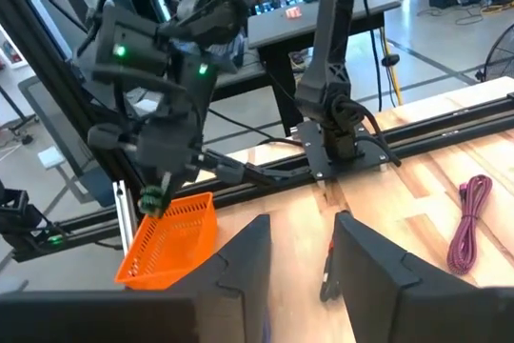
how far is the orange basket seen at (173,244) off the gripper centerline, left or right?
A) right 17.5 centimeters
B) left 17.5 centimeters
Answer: B)
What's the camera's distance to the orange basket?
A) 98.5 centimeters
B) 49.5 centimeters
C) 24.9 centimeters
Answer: B)
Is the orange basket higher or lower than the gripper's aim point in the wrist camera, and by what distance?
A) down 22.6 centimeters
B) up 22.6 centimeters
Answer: A)
